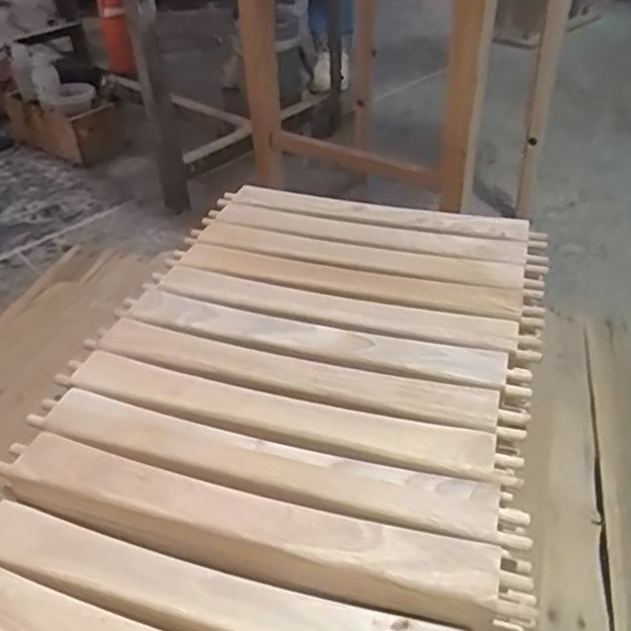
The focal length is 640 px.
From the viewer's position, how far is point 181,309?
2.127 feet

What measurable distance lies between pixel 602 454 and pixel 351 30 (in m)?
1.157

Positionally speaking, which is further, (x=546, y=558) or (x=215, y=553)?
(x=546, y=558)

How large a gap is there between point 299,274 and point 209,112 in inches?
37.64

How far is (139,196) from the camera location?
1491mm

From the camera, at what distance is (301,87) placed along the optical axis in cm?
172.5

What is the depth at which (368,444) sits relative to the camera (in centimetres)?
50.3

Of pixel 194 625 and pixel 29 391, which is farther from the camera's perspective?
pixel 29 391

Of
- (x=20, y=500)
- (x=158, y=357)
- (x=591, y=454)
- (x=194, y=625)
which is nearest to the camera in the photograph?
(x=194, y=625)

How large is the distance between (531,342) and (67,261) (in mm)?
769

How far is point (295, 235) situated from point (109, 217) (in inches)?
28.85

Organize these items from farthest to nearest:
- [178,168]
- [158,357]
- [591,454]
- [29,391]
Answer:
[178,168] > [29,391] > [591,454] > [158,357]

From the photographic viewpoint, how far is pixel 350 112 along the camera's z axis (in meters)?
1.428

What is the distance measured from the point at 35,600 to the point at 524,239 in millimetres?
589

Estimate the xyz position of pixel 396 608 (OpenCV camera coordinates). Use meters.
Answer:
(0.054, 0.195, 0.428)

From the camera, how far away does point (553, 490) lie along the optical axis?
2.234 feet

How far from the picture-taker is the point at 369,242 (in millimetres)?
737

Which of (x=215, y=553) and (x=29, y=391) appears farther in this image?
(x=29, y=391)

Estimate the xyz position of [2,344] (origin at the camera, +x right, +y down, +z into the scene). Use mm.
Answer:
(-427, 39, 877)

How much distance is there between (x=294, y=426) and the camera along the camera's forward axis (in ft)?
1.717

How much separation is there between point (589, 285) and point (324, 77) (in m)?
1.218

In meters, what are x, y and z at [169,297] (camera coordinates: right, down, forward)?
(-0.151, -0.018, 0.666)

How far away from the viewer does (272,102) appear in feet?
3.438
